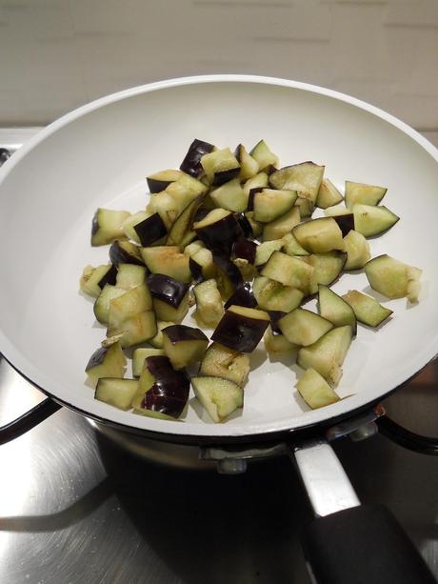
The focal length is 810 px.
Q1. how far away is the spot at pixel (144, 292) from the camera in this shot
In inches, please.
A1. 17 inches

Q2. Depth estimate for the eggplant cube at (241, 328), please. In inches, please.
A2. 16 inches

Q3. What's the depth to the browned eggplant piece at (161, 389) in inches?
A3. 16 inches

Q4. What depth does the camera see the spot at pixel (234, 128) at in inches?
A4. 21 inches

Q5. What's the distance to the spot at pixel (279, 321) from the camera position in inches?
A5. 17 inches

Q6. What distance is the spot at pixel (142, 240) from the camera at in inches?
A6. 19 inches

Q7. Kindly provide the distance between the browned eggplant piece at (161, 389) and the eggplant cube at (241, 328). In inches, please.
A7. 2 inches

